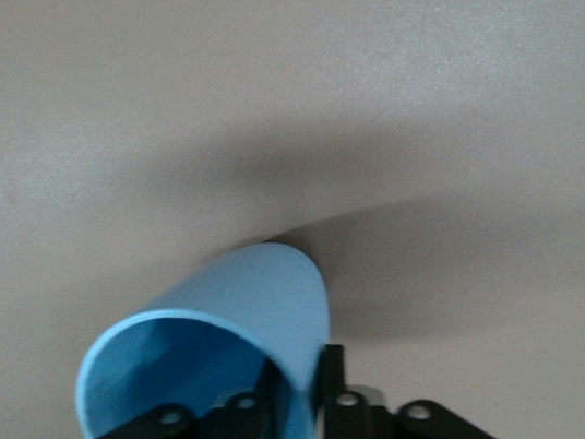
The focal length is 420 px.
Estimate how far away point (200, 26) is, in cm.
20.0
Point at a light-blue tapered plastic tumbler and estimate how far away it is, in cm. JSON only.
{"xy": [193, 349], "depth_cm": 18.8}
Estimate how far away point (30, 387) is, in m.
0.265
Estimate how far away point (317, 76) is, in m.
0.201
